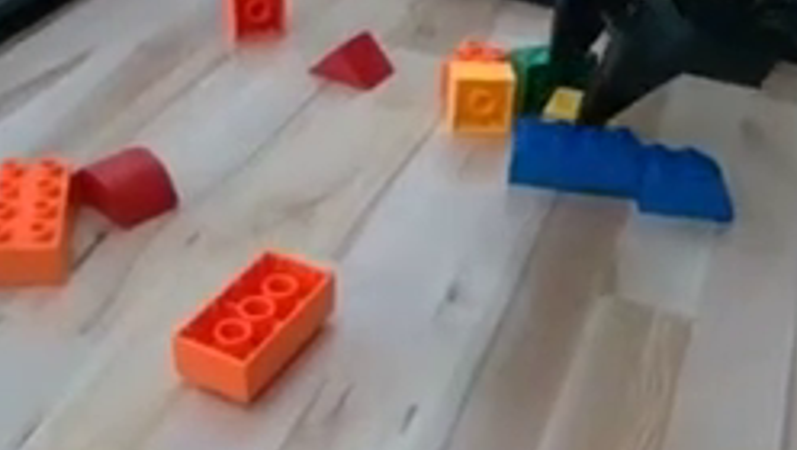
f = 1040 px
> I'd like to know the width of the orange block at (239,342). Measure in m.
0.040 m
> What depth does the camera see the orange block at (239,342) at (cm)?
37.7 cm
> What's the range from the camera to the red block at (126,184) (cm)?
45.7 cm
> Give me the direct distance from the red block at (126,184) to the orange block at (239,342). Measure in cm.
12.8 cm
